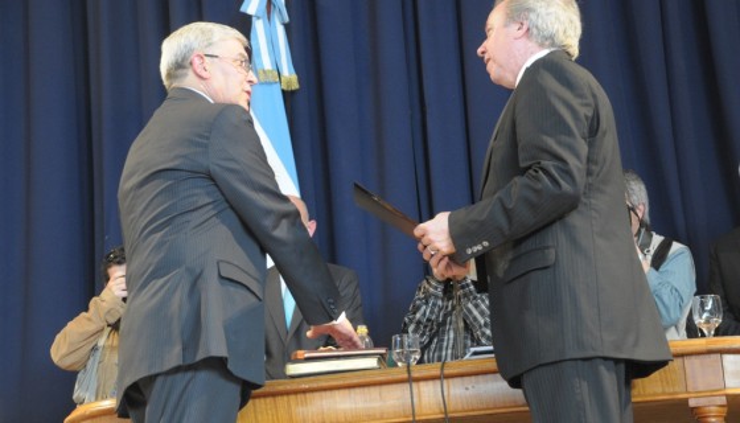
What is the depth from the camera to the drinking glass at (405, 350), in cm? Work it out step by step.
Opposite edges: (405, 333), (405, 366)
True size parallel to the image plane ≈ 10.1 cm
Size in pixels = 366 − 333 = 33 px
Focal length ≈ 1060 px
Distance from the camera = focal length × true size / size in pixels = 1060 × 10.1 / 33 = 324.4 cm
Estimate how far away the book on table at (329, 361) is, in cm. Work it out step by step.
Opposite edges: (284, 366), (385, 356)
True size parallel to the image plane ≈ 30.7 cm
Size in pixels = √((385 − 284)² + (366 − 356)²) = 101 px
Distance from the camera = focal length × true size / size in pixels = 1060 × 30.7 / 101 = 322.2 cm
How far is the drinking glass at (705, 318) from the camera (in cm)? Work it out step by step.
Opposite edges: (707, 294), (707, 337)
True size parallel to the image plane ≈ 13.4 cm
Size in pixels = 337 − 294 = 43 px
Distance from the camera = focal length × true size / size in pixels = 1060 × 13.4 / 43 = 330.3 cm
